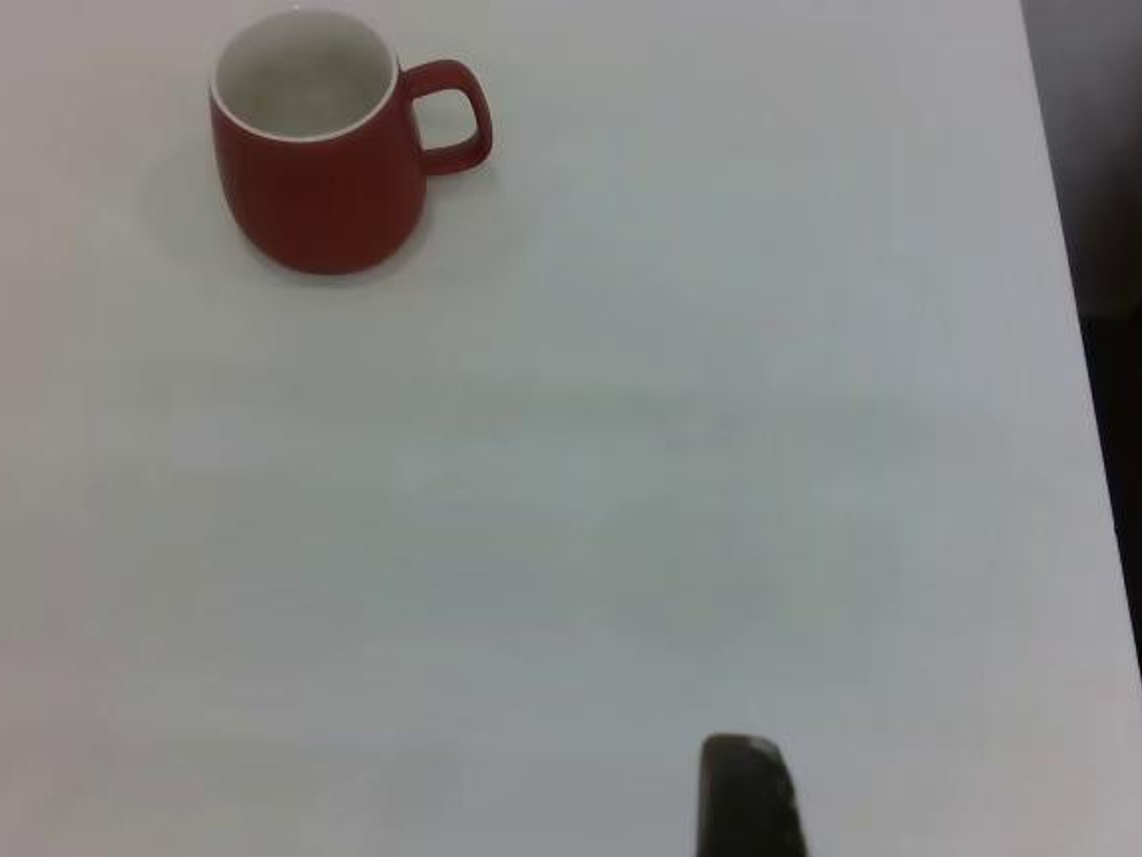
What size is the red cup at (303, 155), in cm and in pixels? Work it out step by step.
Actual span: about 10.5 cm
Edges: (238, 222), (396, 60)
Span in pixels = sqrt((396 - 238)^2 + (222 - 60)^2) = 226 px
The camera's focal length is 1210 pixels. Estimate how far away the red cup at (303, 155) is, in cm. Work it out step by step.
Depth = focal length * actual span / span in pixels = 1210 * 10.5 / 226 = 56.2 cm
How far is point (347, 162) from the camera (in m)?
0.521
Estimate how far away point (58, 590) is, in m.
0.494
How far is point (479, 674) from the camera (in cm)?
48.3
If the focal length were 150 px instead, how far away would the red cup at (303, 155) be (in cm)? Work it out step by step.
Depth = focal length * actual span / span in pixels = 150 * 10.5 / 226 = 7.0 cm
